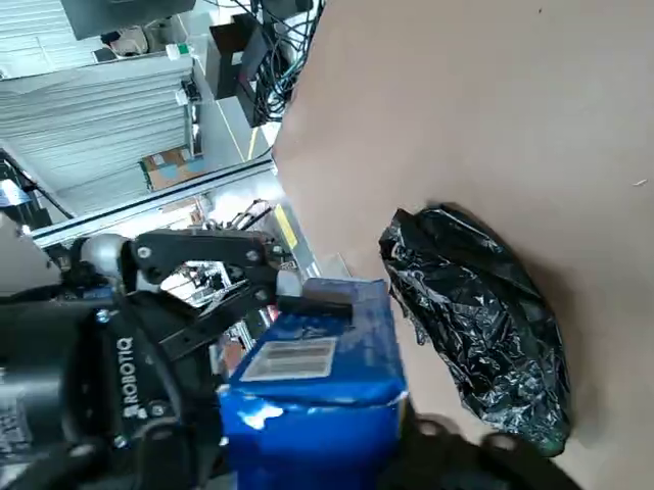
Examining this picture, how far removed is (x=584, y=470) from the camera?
0.56 meters

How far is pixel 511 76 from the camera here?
17.37 inches

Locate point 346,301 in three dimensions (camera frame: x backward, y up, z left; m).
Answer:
(-0.184, -0.026, -0.009)

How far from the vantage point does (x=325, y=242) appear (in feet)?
3.72

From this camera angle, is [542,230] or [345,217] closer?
[542,230]

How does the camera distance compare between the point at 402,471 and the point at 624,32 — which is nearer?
the point at 402,471

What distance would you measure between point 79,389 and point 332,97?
2.484 ft

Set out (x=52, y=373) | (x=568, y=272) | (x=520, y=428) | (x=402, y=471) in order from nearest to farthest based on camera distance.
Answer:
(x=402, y=471) → (x=52, y=373) → (x=568, y=272) → (x=520, y=428)

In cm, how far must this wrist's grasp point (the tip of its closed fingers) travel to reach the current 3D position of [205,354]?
5.7

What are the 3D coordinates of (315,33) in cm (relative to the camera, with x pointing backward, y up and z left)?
(-77.9, 42.3, 2.6)

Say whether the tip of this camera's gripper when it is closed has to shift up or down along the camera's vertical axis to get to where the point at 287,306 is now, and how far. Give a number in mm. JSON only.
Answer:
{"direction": "up", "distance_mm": 28}

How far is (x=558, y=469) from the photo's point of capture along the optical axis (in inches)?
3.44

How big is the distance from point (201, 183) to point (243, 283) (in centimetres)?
105.9

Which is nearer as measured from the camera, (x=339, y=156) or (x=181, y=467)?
(x=181, y=467)

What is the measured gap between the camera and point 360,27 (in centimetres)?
64.9

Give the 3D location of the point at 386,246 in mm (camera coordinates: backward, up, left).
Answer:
(-686, 1, -101)

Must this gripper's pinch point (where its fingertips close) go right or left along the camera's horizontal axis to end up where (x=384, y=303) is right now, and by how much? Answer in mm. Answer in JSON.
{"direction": "right", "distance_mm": 35}

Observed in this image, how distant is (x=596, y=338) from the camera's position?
0.47 metres

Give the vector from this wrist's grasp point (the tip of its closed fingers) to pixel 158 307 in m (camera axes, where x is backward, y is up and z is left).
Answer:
(-0.034, 0.025, 0.073)

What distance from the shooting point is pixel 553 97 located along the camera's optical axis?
40.9 cm

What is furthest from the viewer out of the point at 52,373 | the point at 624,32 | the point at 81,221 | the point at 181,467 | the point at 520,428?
the point at 81,221

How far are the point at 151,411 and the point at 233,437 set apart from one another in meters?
0.08

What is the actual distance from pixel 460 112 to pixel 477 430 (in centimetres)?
60.8

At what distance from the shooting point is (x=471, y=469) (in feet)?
0.31

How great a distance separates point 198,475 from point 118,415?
0.06 meters

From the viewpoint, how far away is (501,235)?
54.1cm
